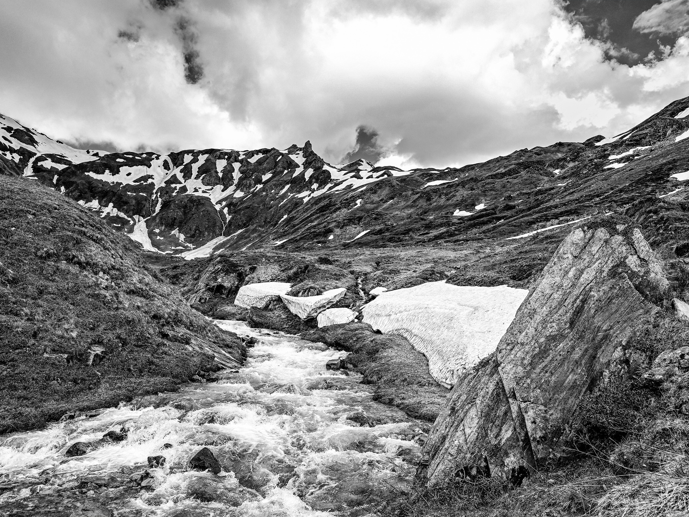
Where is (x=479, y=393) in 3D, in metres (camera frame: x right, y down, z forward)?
(3.67, 3.68, 10.32)

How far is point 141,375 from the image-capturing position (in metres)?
20.5

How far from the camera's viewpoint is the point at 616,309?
935 centimetres

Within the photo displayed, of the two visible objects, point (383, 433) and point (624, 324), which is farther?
point (383, 433)

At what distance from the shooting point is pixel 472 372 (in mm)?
11311

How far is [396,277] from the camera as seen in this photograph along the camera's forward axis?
53.3 metres

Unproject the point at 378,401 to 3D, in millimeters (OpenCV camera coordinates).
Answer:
(1766, 7510, 19610)

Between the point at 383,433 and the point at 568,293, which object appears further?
the point at 383,433

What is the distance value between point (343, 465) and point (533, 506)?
791 cm

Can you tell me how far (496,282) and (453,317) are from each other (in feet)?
38.8

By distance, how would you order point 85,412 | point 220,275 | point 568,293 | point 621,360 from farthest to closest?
point 220,275 → point 85,412 → point 568,293 → point 621,360

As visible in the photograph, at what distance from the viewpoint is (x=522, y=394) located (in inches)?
369

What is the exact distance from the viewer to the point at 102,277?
25.6 m

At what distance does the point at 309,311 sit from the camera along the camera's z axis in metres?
41.0

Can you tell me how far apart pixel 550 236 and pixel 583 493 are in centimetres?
5998

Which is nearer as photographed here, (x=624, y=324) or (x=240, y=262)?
(x=624, y=324)

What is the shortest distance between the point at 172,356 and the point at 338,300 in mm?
22496

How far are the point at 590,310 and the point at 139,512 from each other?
13.5 meters

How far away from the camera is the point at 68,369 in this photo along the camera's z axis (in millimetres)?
18700

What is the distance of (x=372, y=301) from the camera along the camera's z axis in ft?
133

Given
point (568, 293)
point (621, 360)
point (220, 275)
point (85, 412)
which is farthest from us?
point (220, 275)

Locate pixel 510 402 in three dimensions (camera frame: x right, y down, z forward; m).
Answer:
(4.14, 3.60, 9.49)

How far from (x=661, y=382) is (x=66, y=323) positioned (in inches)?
1009
